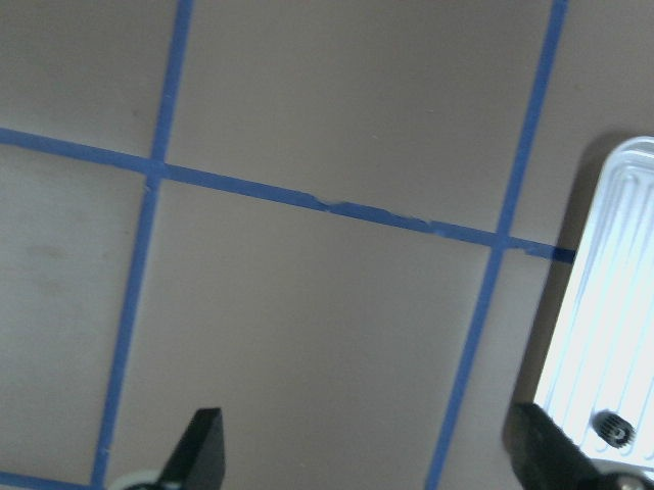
Relative to the gripper, the small black toothed bearing gear @ (611, 428) is on the right.
To be level with the small black toothed bearing gear @ (611, 428), the gripper must still advance 182 mm.
Seen from the hand camera, aiming at the small black toothed bearing gear @ (611, 428) calls for a shift down.
